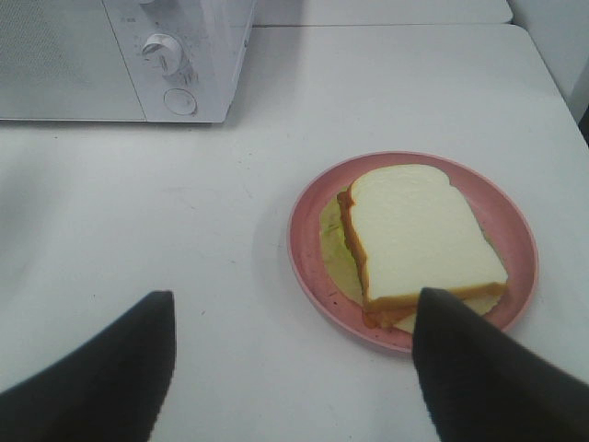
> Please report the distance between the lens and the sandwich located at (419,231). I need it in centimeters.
37.5
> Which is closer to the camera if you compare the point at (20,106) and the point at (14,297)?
point at (14,297)
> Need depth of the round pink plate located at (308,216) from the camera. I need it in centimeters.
43.4
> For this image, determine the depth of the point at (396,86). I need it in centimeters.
59.3
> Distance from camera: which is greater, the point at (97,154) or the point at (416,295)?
point at (97,154)
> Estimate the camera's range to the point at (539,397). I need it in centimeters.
7.0
